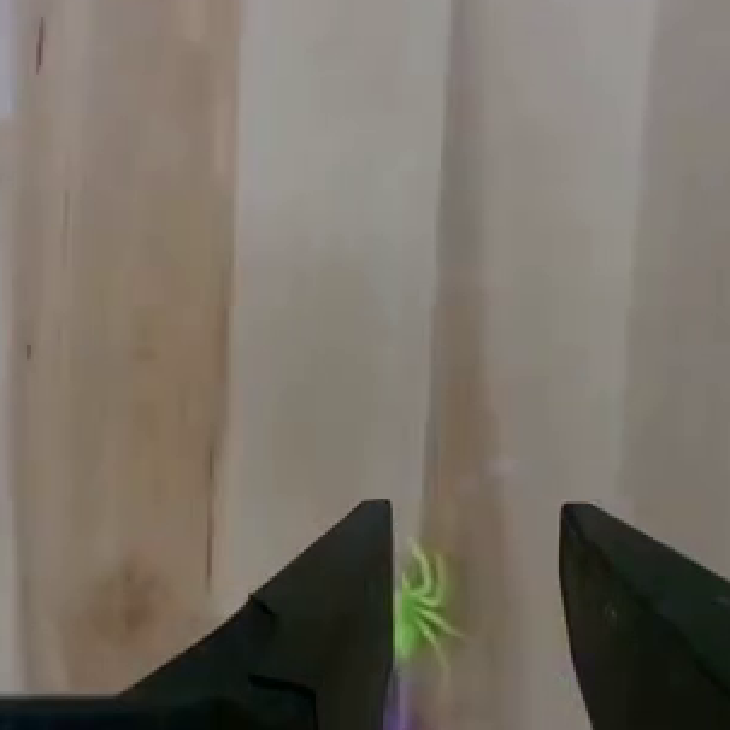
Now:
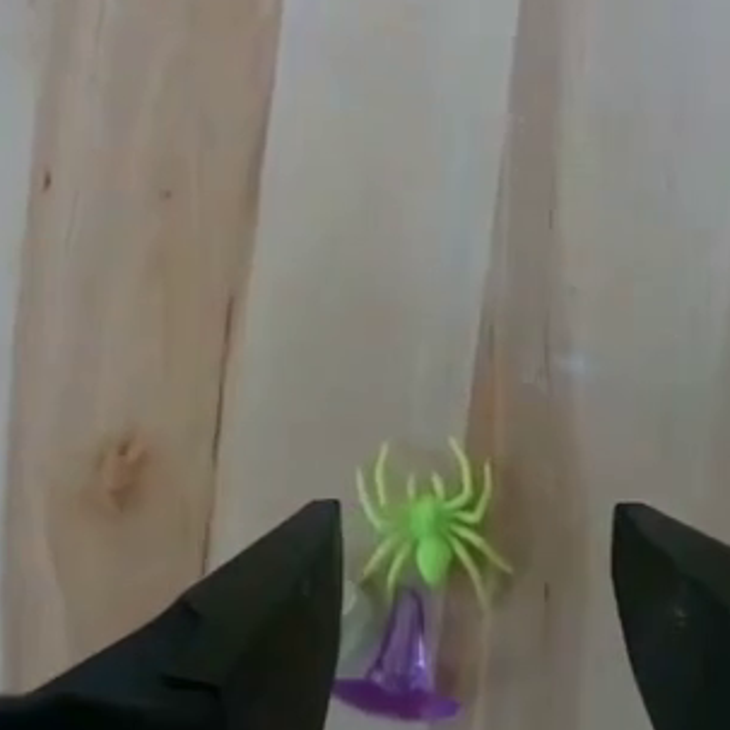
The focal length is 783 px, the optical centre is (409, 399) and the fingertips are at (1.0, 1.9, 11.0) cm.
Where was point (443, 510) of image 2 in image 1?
[410, 598]
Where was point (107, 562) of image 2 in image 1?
[123, 672]
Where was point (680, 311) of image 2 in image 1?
[581, 408]
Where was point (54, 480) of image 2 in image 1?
[65, 610]
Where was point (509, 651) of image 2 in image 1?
[465, 696]
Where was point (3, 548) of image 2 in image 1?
[25, 672]
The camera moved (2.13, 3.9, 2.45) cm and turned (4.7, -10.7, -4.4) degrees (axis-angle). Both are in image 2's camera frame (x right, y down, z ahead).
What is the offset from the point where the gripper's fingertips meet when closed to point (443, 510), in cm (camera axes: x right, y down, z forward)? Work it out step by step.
Same point in image 1: (410, 598)
Lens distortion: small
With the camera's turn undone = (410, 598) rotated by (-4.7, 10.7, 4.4) degrees = (541, 677)
Disparity in y = 677 - 510 = 167 px
Pixels from centre = 677 - 399 = 278 px
Depth = (focal length * move down - pixels from centre * move ahead) / disparity = (783 * 3.9 - 278 * 2.45) / 167 = (3053.7 - 681.1) / 167 = 2372.6 / 167 = 14.2 cm
Right of the camera = (x - centre x) * depth / focal length = (443 - 409) * 14.2 / 783 = 0.6 cm
Down from the camera = (y - centre y) * depth / focal length = (510 - 399) * 14.2 / 783 = 2.0 cm
Offset = (right, down, depth) - fingertips = (0.6, 2.0, 14.2) - (1.0, 1.9, 11.0) = (-0.4, 0.1, 3.2) cm
Would closing now pinch that exact spot? no
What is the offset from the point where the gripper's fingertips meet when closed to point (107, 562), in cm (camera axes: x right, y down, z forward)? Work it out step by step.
Same point in image 1: (123, 672)
Lens distortion: small
With the camera's turn undone = (123, 672) rotated by (-4.7, 10.7, 4.4) degrees = (252, 713)
Disparity in y = 713 - 562 = 151 px
Pixels from centre = 713 - 399 = 314 px
Depth = (focal length * move down - pixels from centre * move ahead) / disparity = (783 * 3.9 - 314 * 2.45) / 151 = (3053.7 - 769.3) / 151 = 2284.4 / 151 = 15.1 cm
Right of the camera = (x - centre x) * depth / focal length = (107 - 409) * 15.1 / 783 = -5.8 cm
Down from the camera = (y - centre y) * depth / focal length = (562 - 399) * 15.1 / 783 = 3.1 cm
Offset = (right, down, depth) - fingertips = (-5.8, 3.1, 15.1) - (1.0, 1.9, 11.0) = (-6.8, 1.2, 4.1) cm
Would closing now pinch that exact spot? no
